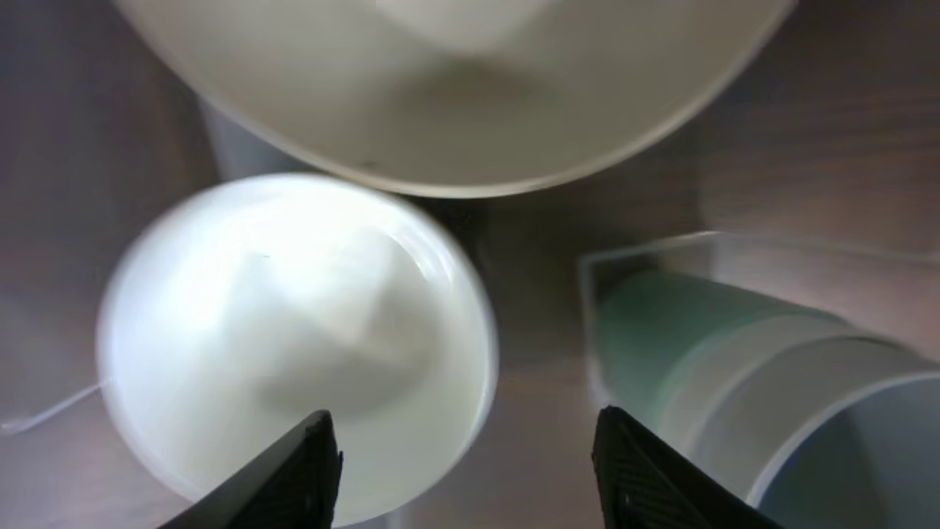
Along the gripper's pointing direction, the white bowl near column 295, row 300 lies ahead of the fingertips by 96 mm.
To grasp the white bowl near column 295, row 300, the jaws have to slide left.
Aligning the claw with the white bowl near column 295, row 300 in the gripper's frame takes 70 mm to the left and 25 mm down.
